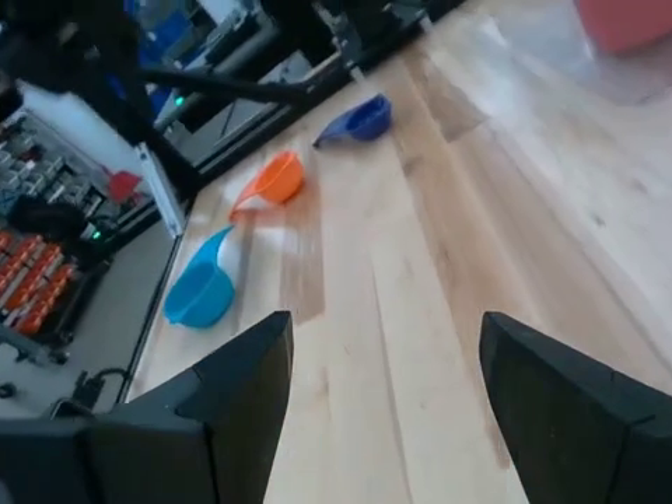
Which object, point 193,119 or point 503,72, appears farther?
point 193,119

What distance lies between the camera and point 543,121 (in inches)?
12.86

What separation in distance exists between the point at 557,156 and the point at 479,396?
0.564 ft

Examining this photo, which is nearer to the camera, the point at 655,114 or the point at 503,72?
the point at 655,114

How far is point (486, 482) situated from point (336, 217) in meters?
0.266

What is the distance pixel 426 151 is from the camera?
396 millimetres

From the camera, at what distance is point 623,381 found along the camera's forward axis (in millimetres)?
69

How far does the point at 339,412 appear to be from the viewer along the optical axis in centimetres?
26.6

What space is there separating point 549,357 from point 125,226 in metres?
0.819

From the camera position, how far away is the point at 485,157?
0.341 metres

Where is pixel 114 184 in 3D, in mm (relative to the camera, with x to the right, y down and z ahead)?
(-1888, -577, 3903)

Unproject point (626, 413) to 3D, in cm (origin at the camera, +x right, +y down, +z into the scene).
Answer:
(3.9, 2.2, 6.0)

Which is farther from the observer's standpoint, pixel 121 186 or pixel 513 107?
pixel 121 186

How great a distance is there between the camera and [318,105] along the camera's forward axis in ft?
2.156

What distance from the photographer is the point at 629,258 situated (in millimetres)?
218

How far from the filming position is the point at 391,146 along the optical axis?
44.2cm

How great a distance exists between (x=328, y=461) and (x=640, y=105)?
0.287 meters

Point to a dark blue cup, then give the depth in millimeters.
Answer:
(363, 119), 493 millimeters
